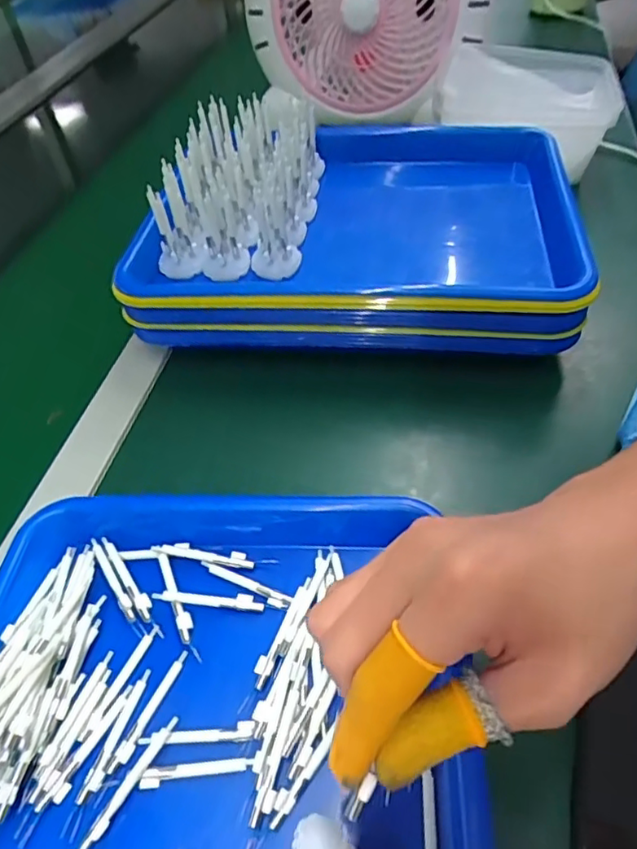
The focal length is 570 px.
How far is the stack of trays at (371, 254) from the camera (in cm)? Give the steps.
Edge pixels: (114, 269), (597, 269)
Physical span: about 37.3 cm
Span in pixels = 597 - 114 = 483 px
Depth = focal length * physical span / span in pixels = 570 * 37.3 / 483 = 44.0 cm
